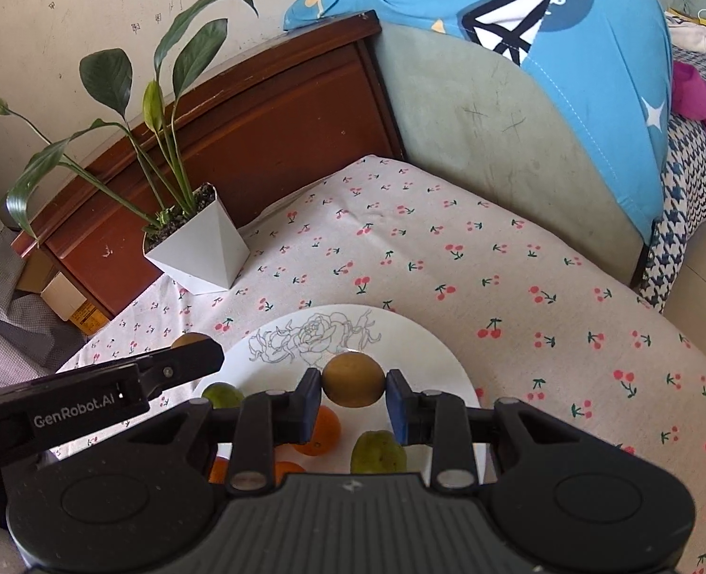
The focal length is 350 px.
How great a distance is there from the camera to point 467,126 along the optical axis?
0.302 meters

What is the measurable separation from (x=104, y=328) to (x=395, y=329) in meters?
0.384

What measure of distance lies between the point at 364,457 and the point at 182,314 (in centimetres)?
26.2

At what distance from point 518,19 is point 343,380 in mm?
248

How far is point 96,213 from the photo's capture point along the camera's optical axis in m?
0.306

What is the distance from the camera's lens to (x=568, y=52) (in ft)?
0.499

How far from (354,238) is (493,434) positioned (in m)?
0.248

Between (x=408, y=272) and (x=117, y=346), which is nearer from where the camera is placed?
(x=408, y=272)

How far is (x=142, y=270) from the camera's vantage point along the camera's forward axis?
370mm

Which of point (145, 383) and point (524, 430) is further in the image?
point (145, 383)

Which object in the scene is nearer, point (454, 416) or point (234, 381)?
point (454, 416)

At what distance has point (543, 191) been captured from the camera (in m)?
0.260

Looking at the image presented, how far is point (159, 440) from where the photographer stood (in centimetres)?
7.1

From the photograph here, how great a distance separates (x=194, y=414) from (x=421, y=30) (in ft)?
1.127

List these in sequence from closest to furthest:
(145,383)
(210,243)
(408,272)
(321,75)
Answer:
(145,383)
(408,272)
(210,243)
(321,75)

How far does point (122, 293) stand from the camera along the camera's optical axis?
372 mm

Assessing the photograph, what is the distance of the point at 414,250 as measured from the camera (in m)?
0.272

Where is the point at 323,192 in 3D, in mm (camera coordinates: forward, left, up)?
(388, 33, 107)

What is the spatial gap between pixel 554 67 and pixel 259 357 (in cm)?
28.6

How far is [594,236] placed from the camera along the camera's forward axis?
229 mm

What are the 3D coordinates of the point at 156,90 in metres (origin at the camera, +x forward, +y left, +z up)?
(0.218, 0.157, 0.159)

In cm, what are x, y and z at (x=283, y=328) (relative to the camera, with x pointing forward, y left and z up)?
(24.7, 5.0, -3.0)

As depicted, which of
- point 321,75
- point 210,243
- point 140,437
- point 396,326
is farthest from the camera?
point 321,75
